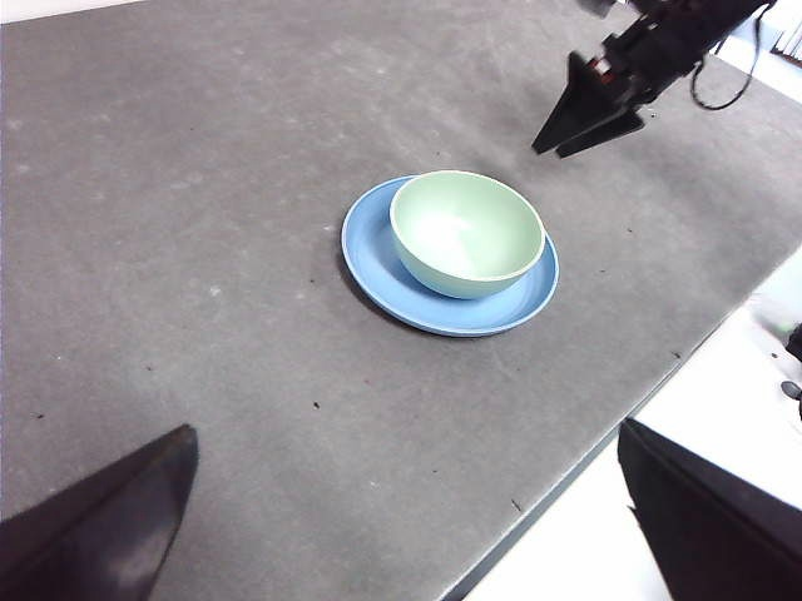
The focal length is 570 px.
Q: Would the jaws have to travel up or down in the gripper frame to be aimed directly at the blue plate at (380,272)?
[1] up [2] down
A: [2] down
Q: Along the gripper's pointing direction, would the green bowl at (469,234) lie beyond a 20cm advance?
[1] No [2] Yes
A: [2] Yes
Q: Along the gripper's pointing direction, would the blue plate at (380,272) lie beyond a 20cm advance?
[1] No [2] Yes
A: [2] Yes
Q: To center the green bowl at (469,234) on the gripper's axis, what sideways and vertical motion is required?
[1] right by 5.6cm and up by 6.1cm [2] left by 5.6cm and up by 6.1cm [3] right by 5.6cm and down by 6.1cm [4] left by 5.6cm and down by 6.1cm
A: [3] right by 5.6cm and down by 6.1cm
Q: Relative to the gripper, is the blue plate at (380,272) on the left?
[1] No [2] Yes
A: [2] Yes
